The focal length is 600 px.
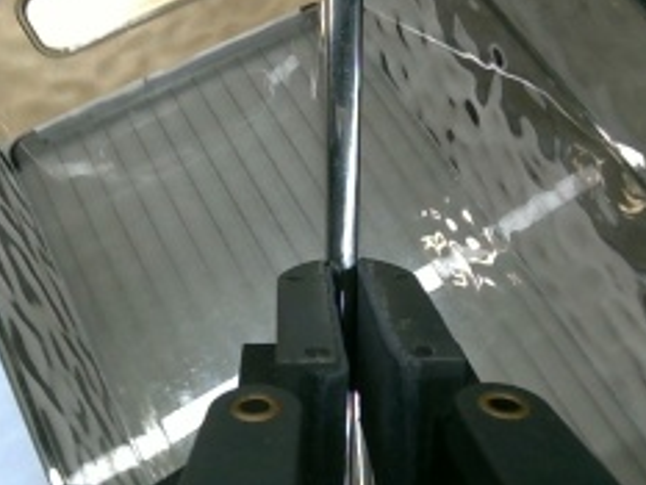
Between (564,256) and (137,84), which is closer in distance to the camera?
(564,256)

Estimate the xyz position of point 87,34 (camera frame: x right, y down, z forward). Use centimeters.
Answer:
(-8.6, -7.5, 21.7)

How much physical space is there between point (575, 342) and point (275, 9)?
17.4 centimetres

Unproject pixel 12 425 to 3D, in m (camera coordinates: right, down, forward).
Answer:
(-0.104, 0.061, 0.193)

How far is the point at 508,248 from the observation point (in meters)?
0.220

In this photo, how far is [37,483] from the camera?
0.609 ft

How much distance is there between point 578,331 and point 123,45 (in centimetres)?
19.5

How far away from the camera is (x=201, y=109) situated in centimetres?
24.3

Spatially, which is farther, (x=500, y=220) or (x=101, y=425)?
(x=500, y=220)

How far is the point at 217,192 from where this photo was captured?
229 millimetres

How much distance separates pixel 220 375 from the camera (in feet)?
0.661

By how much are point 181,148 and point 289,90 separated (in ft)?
0.163

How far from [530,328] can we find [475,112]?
7.6 cm

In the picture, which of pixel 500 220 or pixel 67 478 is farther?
pixel 500 220

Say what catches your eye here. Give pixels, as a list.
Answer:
- thin metal rod [342, 103]

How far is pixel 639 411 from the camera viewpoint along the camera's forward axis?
19.4 centimetres

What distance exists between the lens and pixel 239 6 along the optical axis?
9.58 inches

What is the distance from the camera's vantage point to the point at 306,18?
10.22 inches
